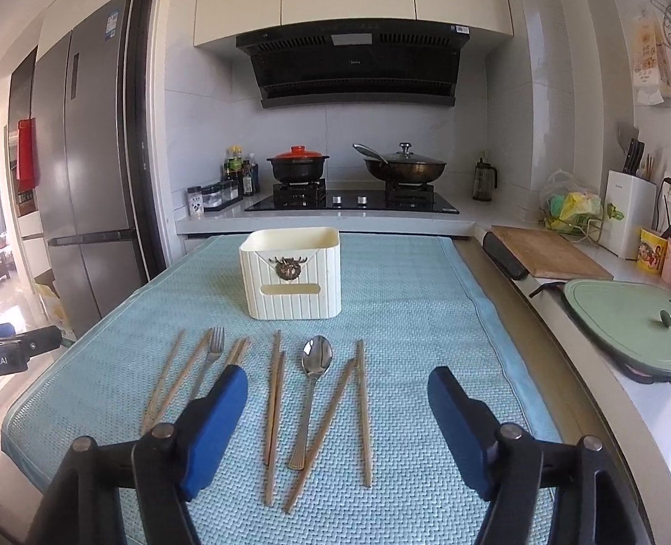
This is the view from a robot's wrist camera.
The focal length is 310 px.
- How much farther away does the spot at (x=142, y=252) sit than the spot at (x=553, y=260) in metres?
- 0.461 metres
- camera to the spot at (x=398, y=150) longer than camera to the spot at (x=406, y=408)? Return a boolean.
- True
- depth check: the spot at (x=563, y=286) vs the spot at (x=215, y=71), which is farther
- The spot at (x=215, y=71)
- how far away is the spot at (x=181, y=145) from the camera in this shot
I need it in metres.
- 0.973 metres
